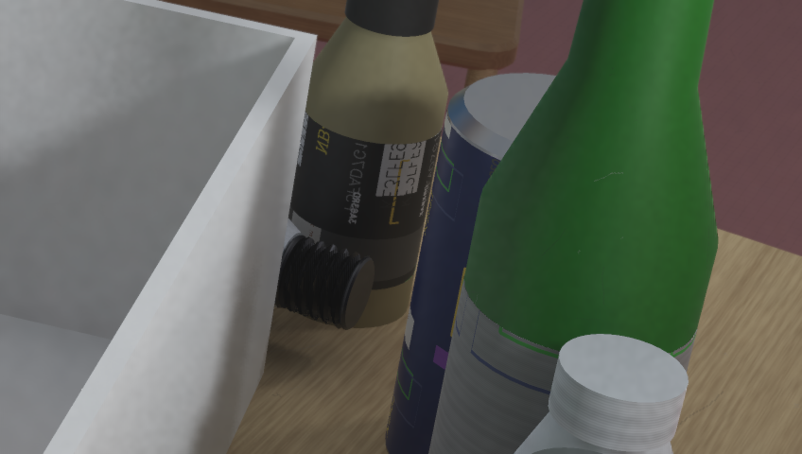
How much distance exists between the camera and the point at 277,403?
0.728m

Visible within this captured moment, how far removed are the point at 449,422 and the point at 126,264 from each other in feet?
0.602

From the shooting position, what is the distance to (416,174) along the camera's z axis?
29.95 inches

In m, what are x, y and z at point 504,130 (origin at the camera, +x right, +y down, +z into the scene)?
(0.029, -0.027, 0.643)

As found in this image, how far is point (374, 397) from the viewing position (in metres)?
0.741

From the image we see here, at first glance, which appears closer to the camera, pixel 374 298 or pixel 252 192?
pixel 252 192

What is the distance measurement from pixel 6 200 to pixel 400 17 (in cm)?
13.9

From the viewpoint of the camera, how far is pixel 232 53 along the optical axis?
691mm

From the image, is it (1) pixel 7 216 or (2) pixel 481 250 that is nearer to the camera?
(2) pixel 481 250

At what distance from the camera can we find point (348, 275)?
28.99 inches

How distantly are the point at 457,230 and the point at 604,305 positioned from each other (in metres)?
0.118

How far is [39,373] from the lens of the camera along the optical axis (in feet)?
2.345

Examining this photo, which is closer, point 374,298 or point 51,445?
point 51,445

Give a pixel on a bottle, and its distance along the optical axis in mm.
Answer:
(373,144), 748 mm

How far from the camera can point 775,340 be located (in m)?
0.822

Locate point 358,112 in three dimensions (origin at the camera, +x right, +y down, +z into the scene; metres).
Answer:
(-0.014, -0.038, 0.744)

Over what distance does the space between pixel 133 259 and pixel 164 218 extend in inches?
0.74

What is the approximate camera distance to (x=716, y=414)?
76.8 cm
